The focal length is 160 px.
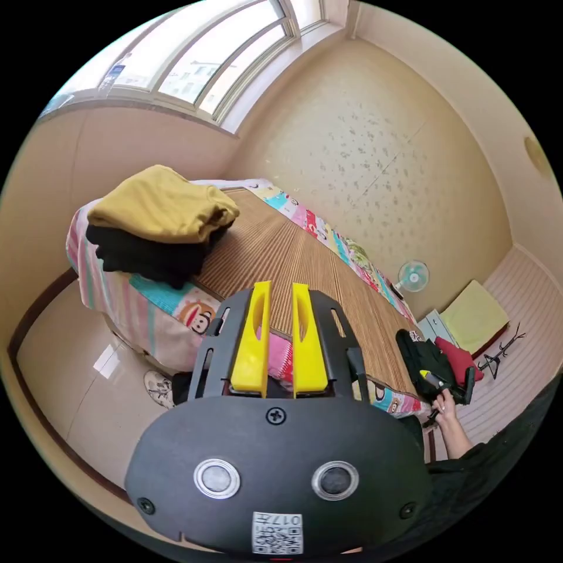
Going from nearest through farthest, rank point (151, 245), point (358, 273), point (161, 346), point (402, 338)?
1. point (151, 245)
2. point (161, 346)
3. point (402, 338)
4. point (358, 273)

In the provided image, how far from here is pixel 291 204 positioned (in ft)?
5.109

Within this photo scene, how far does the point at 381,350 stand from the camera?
2.209 feet

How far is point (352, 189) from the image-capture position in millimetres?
1637

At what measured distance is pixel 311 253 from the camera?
0.926 meters

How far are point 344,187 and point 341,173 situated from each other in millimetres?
171

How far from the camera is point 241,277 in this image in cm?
45.5

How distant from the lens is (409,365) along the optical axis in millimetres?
713

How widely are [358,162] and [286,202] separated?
100.0 cm

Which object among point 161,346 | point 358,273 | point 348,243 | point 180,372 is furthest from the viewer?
point 348,243

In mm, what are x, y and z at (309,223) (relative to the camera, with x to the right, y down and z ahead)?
(232, -605, 1471)

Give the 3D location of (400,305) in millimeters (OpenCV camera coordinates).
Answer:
(1331, 205, 1627)

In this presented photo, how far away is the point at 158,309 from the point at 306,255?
0.718 metres

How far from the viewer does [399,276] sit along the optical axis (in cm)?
193.2

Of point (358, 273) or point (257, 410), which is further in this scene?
point (358, 273)

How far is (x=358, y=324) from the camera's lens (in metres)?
0.701

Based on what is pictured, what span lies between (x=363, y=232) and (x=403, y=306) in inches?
41.21

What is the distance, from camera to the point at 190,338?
0.313 m

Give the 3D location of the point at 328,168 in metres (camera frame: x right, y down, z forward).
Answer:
(0.489, -1.359, 1.554)

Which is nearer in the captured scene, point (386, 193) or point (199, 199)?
point (199, 199)

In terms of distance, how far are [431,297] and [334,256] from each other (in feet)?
7.937

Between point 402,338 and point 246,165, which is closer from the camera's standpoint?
point 402,338

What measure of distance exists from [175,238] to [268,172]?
6.289ft
